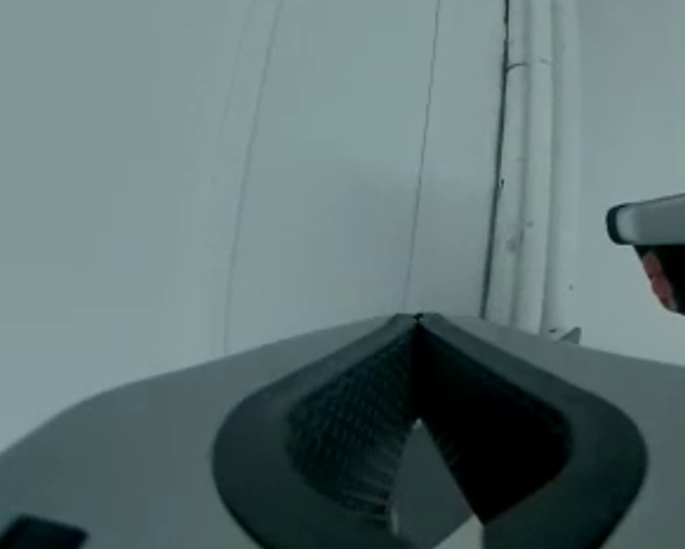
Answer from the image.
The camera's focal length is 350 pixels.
Operator: How far away does the spot at pixel (x=664, y=184) sit from the point where this was shot?
Robot: Approximately 0.603 metres.
Operator: I'd like the distance from the camera to the spot at pixel (x=455, y=5).
Robot: Approximately 0.456 metres.
Operator: Checking: how far is the spot at pixel (x=191, y=279) from my camera right now?
Robot: Approximately 0.332 metres.
Operator: Is the spot at pixel (x=669, y=135) less than 1.4 metres from the camera? True or false?
Robot: True.
